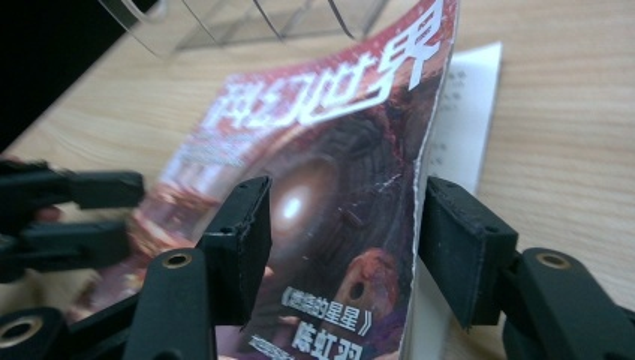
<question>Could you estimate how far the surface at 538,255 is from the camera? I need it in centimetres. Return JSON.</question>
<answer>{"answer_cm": 7.0}</answer>
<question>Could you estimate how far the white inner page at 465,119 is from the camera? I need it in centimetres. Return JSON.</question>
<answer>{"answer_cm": 14.7}</answer>
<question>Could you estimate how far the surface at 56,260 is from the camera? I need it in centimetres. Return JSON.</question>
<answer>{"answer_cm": 15.8}</answer>
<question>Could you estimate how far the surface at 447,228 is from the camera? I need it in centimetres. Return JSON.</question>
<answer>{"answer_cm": 8.3}</answer>
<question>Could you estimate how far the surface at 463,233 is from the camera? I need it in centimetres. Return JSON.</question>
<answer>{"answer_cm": 7.6}</answer>
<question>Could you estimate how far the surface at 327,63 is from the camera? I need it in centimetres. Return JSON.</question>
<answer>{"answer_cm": 20.8}</answer>
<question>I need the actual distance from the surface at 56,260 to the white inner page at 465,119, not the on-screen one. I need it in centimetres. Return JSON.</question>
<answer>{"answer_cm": 20.6}</answer>
